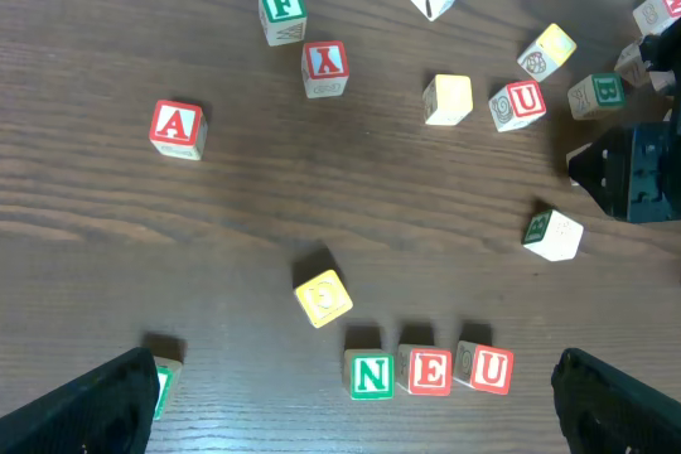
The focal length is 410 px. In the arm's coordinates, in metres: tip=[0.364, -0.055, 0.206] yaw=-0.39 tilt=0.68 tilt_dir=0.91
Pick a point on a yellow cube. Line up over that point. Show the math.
Yellow cube: at (322, 296)
Spot straight below the gripper: (288, 328)
Error right in the picture: about 0.020 m
Error up in the picture: about 0.023 m
Picture right, in the arm's axes = (cos(yaw), sin(yaw)) = (cos(-0.39), sin(-0.39)) = (0.925, -0.380)
Picture up, in the arm's axes = (-sin(yaw), cos(yaw)) = (0.380, 0.925)
Move = error right * picture right + error up * picture up = 0.020 * (0.925, -0.380) + 0.023 * (0.380, 0.925) = (0.027, 0.014) m
Goal = tip + move = (0.364, -0.055) + (0.027, 0.014) = (0.391, -0.041) m
Length of the move = sqrt(0.027^2 + 0.014^2) = 0.030 m
Already lined up (within 0.02 m)? 0.030 >= 0.02, so no
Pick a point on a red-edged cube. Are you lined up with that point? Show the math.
Red-edged cube: at (423, 361)
Spot straight below the gripper: (288, 328)
Error right in the picture: about 0.092 m
Error up in the picture: about -0.021 m
Picture right, in the arm's axes = (cos(yaw), sin(yaw)) = (cos(-0.39), sin(-0.39)) = (0.925, -0.380)
Picture up, in the arm's axes = (-sin(yaw), cos(yaw)) = (0.380, 0.925)
Move = error right * picture right + error up * picture up = 0.092 * (0.925, -0.380) + (-0.021) * (0.380, 0.925) = (0.077, -0.054) m
Goal = tip + move = (0.364, -0.055) + (0.077, -0.054) = (0.441, -0.109) m
Length of the move = sqrt(0.077^2 + (-0.054)^2) = 0.094 m
Lined up (within 0.02 m)? 0.094 >= 0.02, so no
